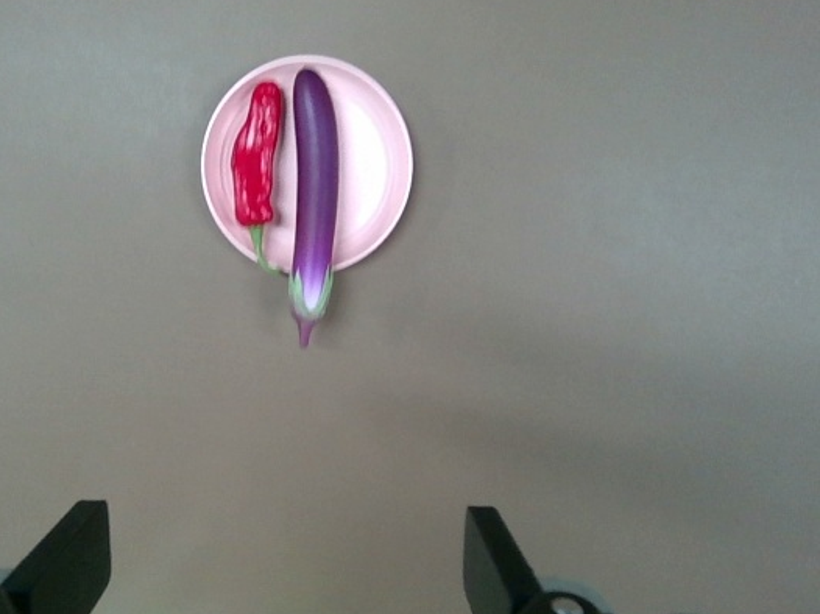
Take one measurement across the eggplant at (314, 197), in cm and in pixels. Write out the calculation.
True span ≈ 23.3 cm
Edge pixels: (311, 334), (317, 74)
Span in pixels = √((317 − 311)² + (334 − 74)²) = 260 px
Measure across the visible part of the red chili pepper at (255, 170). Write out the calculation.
True span ≈ 14.3 cm
Edge pixels: (252, 239), (259, 82)
Span in pixels = √((259 − 252)² + (239 − 82)²) = 157 px
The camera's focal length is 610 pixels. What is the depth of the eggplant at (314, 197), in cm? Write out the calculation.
Depth = focal length × true span ÷ span in pixels = 610 × 23.3 ÷ 260 = 54.7 cm
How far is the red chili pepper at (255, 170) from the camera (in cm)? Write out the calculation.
Depth = focal length × true span ÷ span in pixels = 610 × 14.3 ÷ 157 = 55.6 cm
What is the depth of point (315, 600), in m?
0.67
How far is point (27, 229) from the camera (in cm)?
61.5
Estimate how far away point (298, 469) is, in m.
0.65
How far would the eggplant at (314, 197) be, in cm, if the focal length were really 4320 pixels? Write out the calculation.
Depth = focal length × true span ÷ span in pixels = 4320 × 23.3 ÷ 260 = 387.1 cm
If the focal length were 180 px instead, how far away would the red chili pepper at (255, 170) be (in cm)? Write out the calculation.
Depth = focal length × true span ÷ span in pixels = 180 × 14.3 ÷ 157 = 16.4 cm
